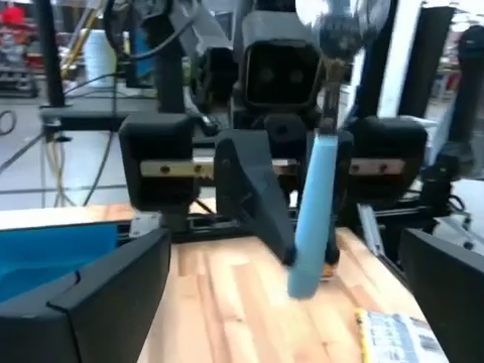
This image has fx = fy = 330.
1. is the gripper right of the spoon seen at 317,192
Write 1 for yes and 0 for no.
0
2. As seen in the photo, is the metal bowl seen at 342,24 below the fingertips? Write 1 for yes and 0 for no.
0
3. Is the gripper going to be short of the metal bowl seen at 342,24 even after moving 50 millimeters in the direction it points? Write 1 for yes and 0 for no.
0
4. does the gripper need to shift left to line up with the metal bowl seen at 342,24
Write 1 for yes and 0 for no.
0
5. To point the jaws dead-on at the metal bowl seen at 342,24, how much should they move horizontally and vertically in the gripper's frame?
Right 17 millimeters; up 68 millimeters
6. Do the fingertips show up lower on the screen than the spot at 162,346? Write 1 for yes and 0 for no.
0
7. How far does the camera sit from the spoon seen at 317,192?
Around 126 millimeters
